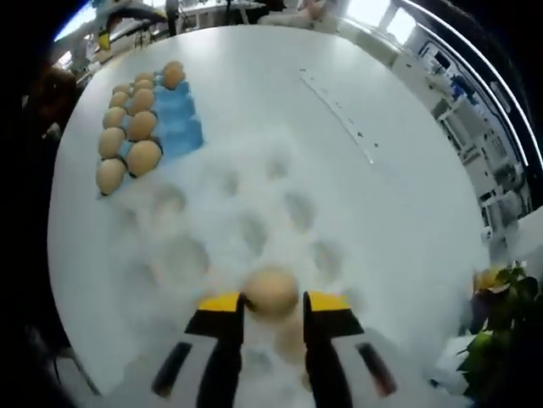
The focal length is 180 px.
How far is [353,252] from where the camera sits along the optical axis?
17.1cm

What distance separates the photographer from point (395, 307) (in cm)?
13.5

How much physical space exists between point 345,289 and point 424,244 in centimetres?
13.5

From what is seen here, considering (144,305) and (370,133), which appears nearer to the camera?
(144,305)

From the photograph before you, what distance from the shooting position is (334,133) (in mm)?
275

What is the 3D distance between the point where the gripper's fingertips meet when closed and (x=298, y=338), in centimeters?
5.8

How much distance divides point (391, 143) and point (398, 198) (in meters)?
0.14

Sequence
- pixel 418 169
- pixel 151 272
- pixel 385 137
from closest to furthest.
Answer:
pixel 151 272 < pixel 418 169 < pixel 385 137

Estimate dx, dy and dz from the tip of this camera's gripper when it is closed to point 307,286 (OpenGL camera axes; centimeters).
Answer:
(2.1, -1.8, -2.5)

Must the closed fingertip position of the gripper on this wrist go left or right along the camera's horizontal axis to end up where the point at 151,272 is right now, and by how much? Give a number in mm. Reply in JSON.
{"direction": "left", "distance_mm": 146}

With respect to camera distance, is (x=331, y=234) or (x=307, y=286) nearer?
(x=307, y=286)

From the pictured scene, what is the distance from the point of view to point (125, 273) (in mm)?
150

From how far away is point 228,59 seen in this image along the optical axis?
37.9cm

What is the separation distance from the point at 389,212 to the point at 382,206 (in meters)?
0.01

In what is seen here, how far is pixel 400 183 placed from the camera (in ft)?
0.72

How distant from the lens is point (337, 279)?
0.16 metres

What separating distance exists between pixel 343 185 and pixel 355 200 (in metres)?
0.03

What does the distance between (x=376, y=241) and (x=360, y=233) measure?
0.075ft

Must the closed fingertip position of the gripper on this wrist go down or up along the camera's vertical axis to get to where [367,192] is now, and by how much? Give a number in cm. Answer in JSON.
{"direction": "up", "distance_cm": 7.6}

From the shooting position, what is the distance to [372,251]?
170 millimetres

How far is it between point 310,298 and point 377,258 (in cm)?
11.4

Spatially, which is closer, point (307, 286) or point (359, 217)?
point (307, 286)

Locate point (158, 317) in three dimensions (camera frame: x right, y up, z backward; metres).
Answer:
(-0.118, -0.112, -0.130)

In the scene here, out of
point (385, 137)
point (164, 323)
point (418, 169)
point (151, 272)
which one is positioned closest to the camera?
point (164, 323)

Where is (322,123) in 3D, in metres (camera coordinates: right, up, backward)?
(0.090, 0.153, -0.289)

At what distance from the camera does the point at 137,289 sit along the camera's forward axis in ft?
0.47

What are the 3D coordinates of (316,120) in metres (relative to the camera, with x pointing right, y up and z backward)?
(0.079, 0.162, -0.294)
